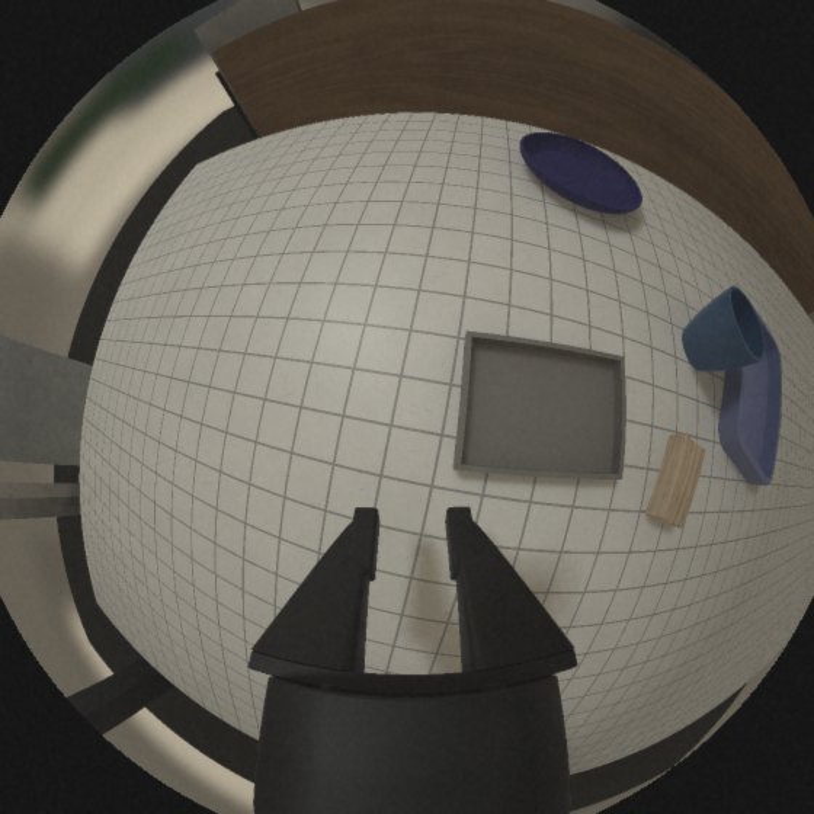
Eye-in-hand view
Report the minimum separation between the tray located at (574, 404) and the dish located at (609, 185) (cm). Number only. 13.9
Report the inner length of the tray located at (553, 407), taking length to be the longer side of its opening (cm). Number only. 10.1
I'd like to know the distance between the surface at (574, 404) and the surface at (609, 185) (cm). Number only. 26.0
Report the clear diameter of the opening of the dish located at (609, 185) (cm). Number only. 12.8
